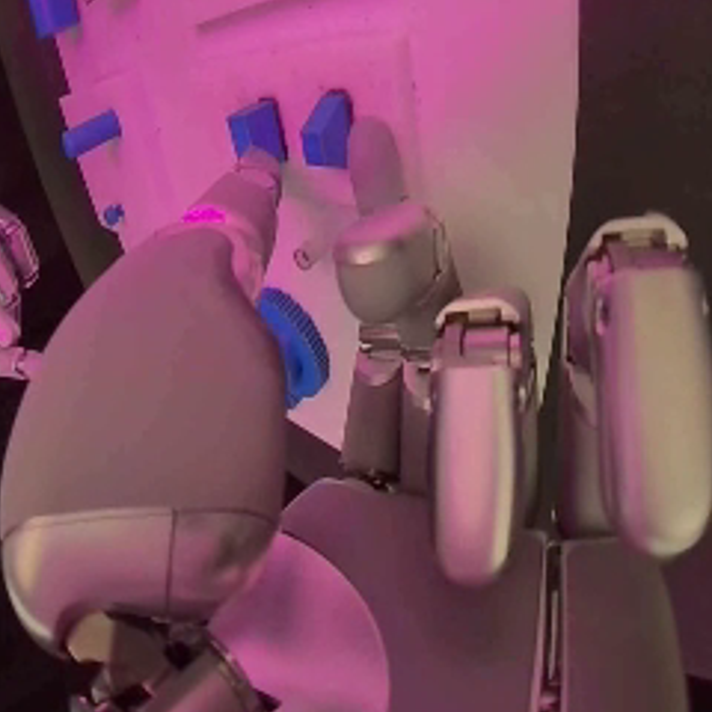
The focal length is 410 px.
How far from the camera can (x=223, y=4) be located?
125 millimetres

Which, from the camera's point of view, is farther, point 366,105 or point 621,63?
point 366,105

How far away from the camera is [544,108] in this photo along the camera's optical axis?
97mm

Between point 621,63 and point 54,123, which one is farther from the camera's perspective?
point 54,123

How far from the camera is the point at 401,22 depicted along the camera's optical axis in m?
0.104

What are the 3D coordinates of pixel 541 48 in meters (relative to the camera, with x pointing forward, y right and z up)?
(0.088, 0.052, 0.064)

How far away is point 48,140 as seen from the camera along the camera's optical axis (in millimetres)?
378

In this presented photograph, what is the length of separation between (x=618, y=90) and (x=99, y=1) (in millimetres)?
279

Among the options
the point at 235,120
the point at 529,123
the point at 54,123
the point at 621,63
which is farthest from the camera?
the point at 54,123

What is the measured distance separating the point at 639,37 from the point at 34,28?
0.485 metres

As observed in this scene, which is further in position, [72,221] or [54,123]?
[72,221]

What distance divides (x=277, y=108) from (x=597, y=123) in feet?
0.373

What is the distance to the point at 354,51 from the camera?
0.111 metres

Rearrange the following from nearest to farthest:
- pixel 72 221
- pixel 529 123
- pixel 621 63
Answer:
1. pixel 621 63
2. pixel 529 123
3. pixel 72 221

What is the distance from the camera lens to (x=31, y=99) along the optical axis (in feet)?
1.168

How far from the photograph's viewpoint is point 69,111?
24.8 centimetres

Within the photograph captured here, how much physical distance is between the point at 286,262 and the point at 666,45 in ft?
0.580

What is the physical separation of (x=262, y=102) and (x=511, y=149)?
0.094m

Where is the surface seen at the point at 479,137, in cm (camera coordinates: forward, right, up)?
(11.3, 3.9, 5.3)

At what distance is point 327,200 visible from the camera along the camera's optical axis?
0.154 metres

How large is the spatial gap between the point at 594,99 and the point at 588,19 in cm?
1.8

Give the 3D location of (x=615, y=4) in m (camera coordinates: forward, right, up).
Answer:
(0.072, 0.069, 0.067)

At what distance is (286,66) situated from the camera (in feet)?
0.416
